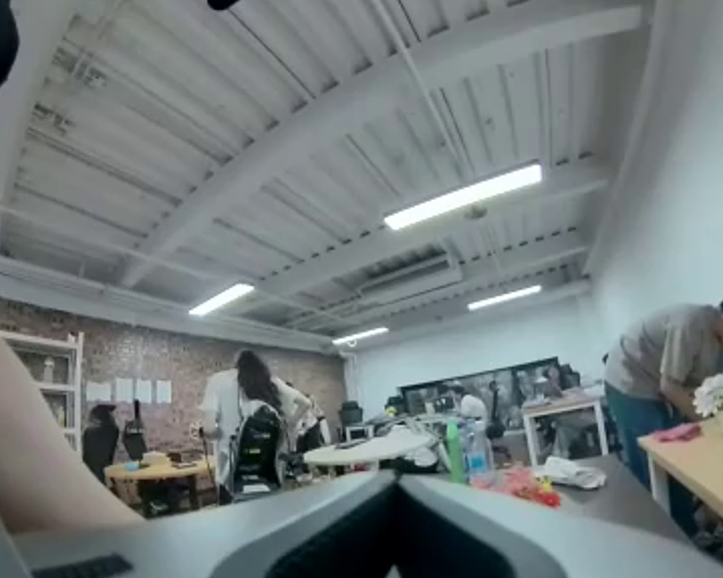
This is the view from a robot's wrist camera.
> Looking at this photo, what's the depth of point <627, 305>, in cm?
approximately 296.3 cm
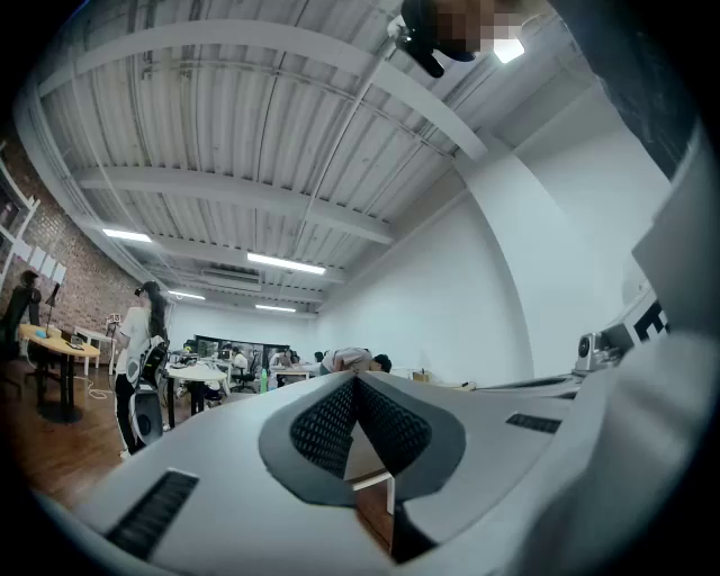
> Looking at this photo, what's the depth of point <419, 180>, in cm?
approximately 191.2 cm
